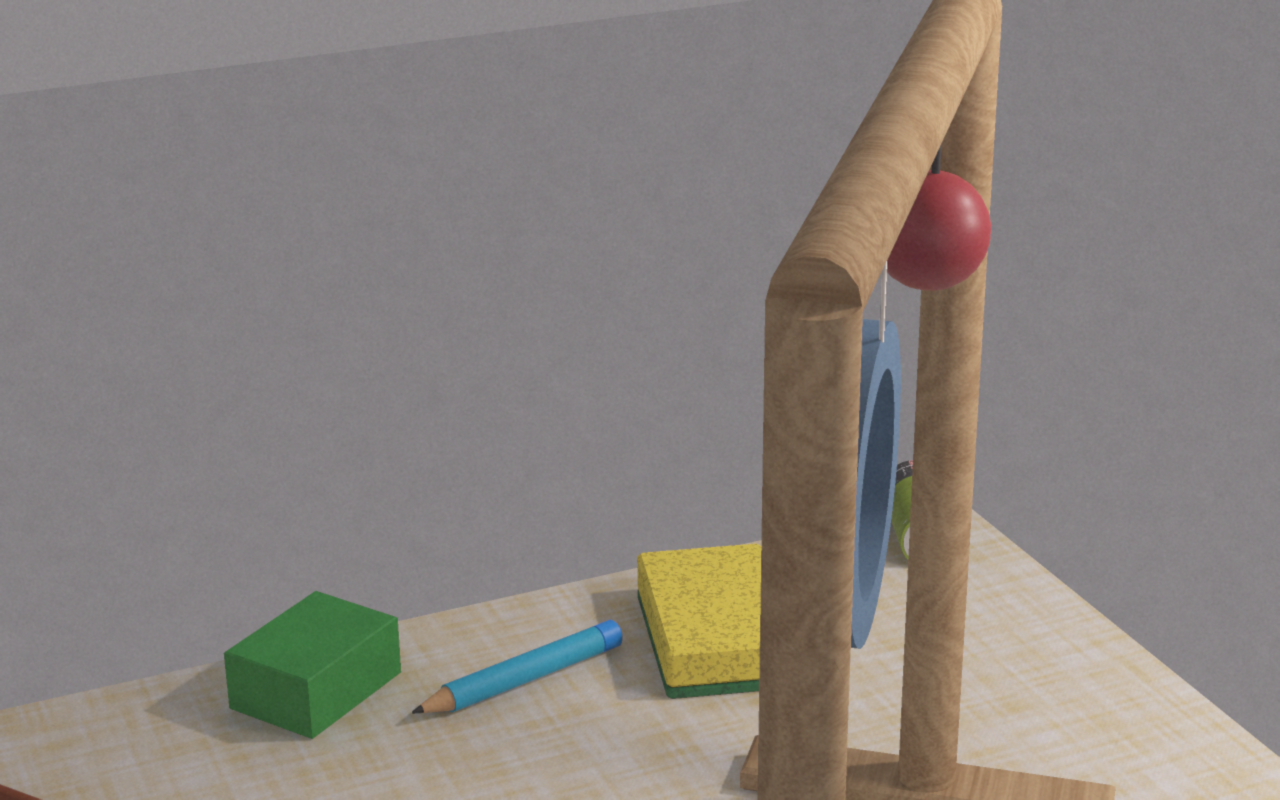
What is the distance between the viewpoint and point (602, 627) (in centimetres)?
108.9

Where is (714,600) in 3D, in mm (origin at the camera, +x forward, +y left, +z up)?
(1086, -36, -97)

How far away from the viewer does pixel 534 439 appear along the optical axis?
11.387ft

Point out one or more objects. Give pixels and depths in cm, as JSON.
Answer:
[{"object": "block", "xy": [312, 663], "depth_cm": 102.6}, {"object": "sponge", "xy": [703, 618], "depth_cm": 107.1}]

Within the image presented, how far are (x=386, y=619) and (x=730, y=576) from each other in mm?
172

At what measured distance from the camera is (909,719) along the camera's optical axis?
0.954 m

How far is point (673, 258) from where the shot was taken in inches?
163.87

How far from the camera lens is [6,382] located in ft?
12.085

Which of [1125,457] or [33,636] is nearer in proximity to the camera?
[33,636]

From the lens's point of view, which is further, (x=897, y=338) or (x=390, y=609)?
(x=390, y=609)

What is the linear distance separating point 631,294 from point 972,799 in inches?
120.88

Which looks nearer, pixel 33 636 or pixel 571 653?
pixel 571 653

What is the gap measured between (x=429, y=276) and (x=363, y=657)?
10.089 feet

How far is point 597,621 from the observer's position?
112.1 cm

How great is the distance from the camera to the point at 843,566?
0.595 m

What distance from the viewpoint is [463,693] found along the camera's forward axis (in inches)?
41.02

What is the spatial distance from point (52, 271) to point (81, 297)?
15.2cm

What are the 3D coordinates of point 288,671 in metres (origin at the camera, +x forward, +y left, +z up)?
(1.020, 0.160, -0.124)
